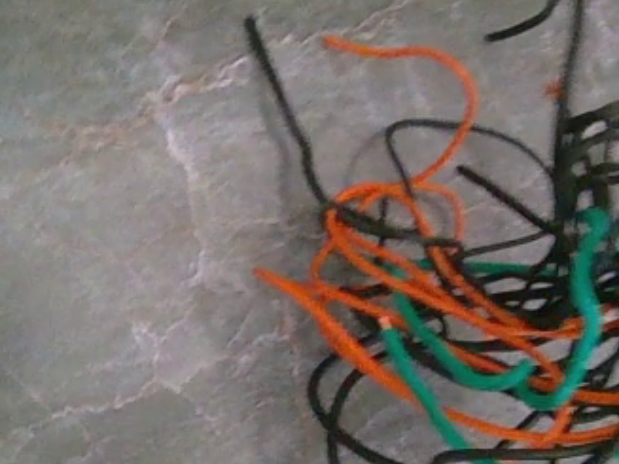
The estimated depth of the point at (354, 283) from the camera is 18.8 centimeters.
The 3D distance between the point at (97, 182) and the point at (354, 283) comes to 6.6 centimeters.
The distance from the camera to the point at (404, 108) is 20.2 centimeters.
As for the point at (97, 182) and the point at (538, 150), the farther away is the point at (538, 150).
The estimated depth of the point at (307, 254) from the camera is 18.5 centimeters.
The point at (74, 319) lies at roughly 16.0 centimeters from the camera.
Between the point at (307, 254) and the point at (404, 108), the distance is 5.0 centimeters.
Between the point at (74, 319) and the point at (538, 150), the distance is 14.0 centimeters.
